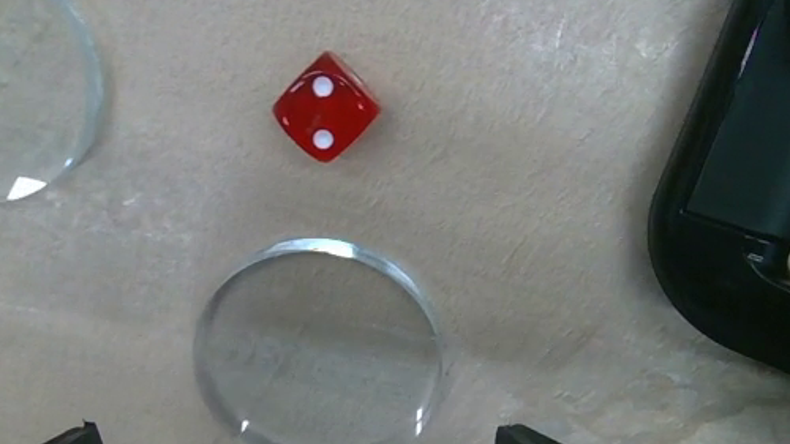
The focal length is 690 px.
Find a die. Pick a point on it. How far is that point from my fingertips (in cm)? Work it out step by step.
Where the fingertips would meet: pixel (298, 438), depth ≈ 14.6 cm
Die: pixel (327, 109), depth ≈ 14.1 cm
Forward = object depth - fingertip depth = 14.1 - 14.6 = -0.5 cm
Right of the fingertips ≈ 0.6 cm
Down from the fingertips ≈ -6.9 cm
Total distance = sqrt(forward^2 + right^2 + down^2) = sqrt((-0.5)^2 + 0.6^2 + (-6.9)^2) = 6.9 cm
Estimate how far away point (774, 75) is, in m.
0.127
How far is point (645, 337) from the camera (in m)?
0.167
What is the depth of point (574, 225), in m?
0.160
